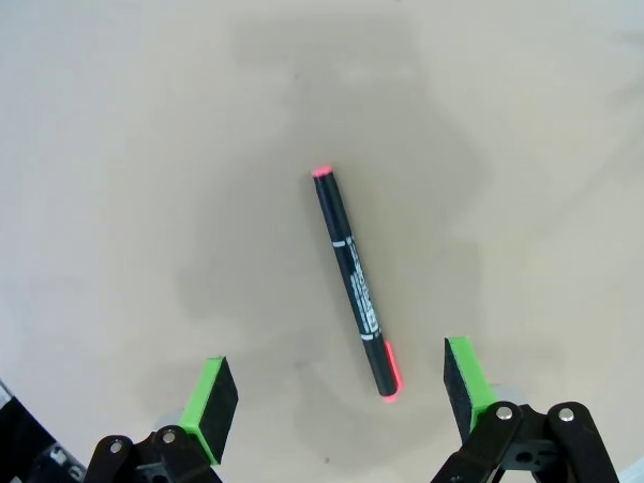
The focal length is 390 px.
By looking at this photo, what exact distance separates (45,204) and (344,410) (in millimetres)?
224

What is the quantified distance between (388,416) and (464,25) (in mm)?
223

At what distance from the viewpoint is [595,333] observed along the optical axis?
0.198 meters

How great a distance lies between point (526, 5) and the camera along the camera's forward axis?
0.141 meters

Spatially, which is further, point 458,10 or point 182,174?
point 182,174

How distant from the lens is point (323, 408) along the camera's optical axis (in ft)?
0.745

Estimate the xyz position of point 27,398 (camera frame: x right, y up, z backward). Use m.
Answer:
(-0.268, -0.140, -0.258)

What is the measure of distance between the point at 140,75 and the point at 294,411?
21.2 centimetres

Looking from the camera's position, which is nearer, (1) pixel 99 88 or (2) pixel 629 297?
(1) pixel 99 88

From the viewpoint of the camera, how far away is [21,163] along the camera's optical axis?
0.183 m

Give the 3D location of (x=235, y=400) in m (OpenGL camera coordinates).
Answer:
(-0.034, -0.061, -0.139)

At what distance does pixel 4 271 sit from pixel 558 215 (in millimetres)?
352

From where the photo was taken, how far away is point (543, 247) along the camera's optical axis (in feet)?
0.597

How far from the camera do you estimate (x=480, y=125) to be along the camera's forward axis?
164mm

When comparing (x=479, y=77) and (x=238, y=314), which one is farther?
(x=238, y=314)

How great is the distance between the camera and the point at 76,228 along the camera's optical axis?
0.642 feet

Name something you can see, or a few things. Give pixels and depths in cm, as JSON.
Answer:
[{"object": "black pen", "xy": [354, 295], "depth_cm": 18.7}]

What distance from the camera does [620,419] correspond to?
226mm
